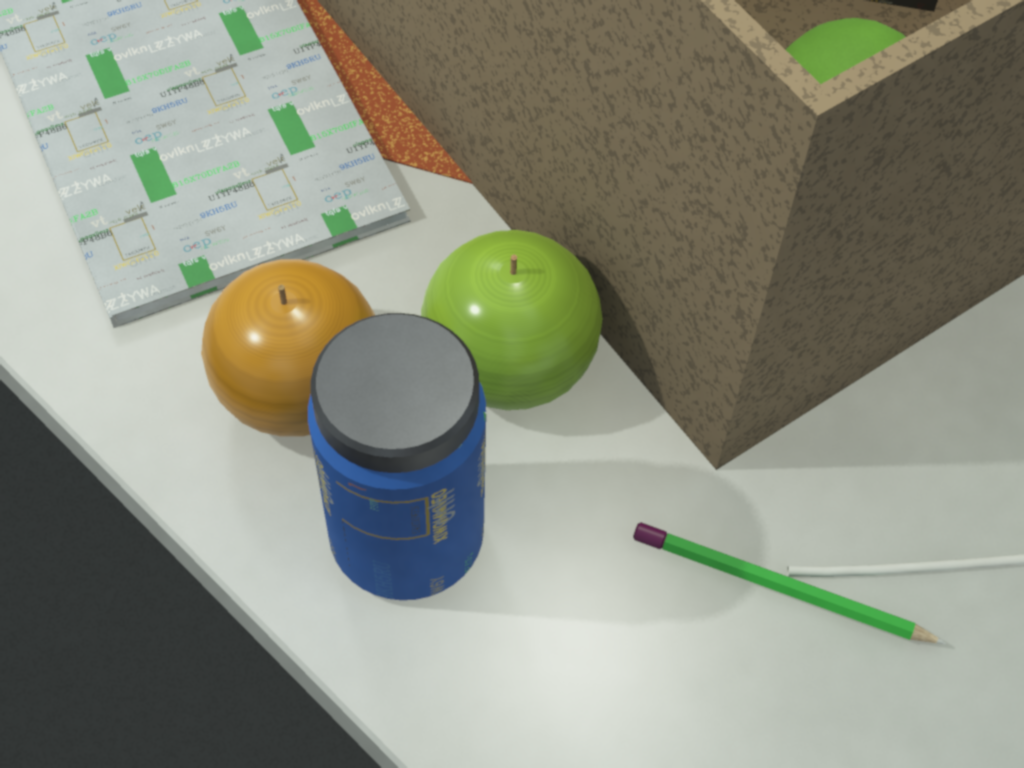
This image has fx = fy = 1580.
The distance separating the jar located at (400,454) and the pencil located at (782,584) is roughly 182 millimeters.
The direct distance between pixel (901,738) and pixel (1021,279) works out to 225 millimeters.
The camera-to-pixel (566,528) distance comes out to 634 millimeters.
